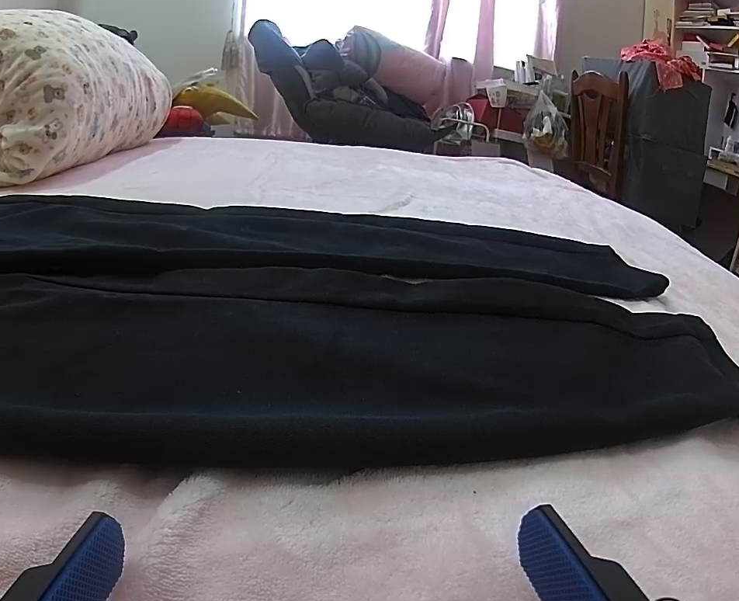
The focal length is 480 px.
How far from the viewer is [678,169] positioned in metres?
1.620

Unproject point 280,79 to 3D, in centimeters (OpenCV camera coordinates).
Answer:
(-31.6, -85.7, 168.4)

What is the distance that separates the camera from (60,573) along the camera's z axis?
0.229ft

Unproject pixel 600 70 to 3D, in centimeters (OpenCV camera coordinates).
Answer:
(99.9, -102.0, 172.7)

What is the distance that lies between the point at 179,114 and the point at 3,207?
57.36 inches

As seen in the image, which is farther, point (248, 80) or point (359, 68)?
point (248, 80)

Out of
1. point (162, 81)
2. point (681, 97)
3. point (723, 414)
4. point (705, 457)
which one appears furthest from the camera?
point (681, 97)

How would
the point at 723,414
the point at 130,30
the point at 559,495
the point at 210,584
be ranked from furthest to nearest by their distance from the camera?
the point at 130,30, the point at 723,414, the point at 559,495, the point at 210,584

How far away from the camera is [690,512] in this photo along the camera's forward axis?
5.65 inches

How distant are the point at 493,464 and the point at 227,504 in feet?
0.310

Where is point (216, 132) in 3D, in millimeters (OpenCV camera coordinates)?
(-673, -791, 2038)

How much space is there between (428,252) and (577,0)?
280.7 centimetres

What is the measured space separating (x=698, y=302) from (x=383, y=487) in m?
0.456

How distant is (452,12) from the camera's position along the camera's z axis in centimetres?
219.9

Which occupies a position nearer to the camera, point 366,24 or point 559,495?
point 559,495

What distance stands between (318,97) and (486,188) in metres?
0.992

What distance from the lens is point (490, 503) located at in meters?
0.145

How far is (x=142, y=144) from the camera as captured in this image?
1.085 meters

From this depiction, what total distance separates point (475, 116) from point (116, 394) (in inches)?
89.57

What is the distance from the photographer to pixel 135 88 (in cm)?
89.3

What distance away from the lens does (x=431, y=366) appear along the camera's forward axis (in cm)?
21.9

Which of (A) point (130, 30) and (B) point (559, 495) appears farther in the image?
(A) point (130, 30)

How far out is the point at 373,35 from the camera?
165.5cm
